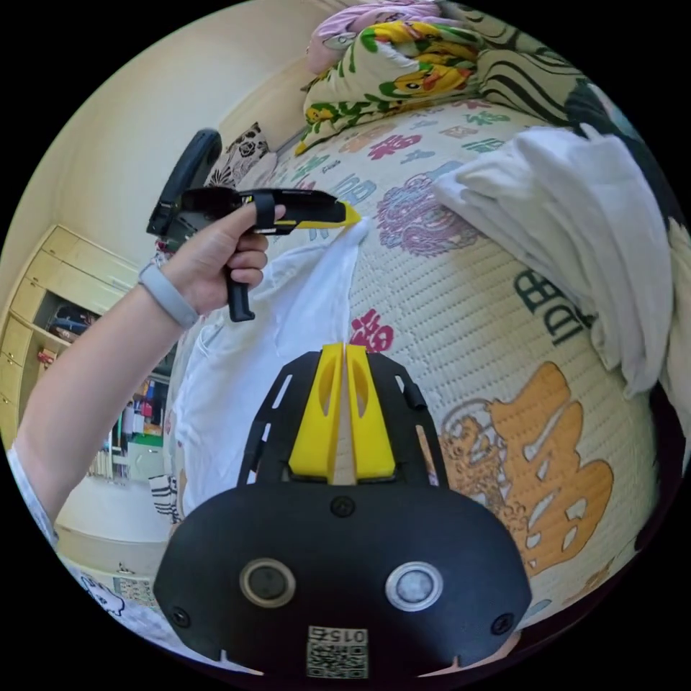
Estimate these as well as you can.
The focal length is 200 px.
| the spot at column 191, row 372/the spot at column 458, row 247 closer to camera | spot at column 458, row 247 |
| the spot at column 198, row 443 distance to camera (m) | 0.340 |
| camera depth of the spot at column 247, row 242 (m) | 0.170 |
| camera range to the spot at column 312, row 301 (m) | 0.237 |
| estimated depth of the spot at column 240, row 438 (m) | 0.255 |
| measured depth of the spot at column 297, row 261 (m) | 0.286 |
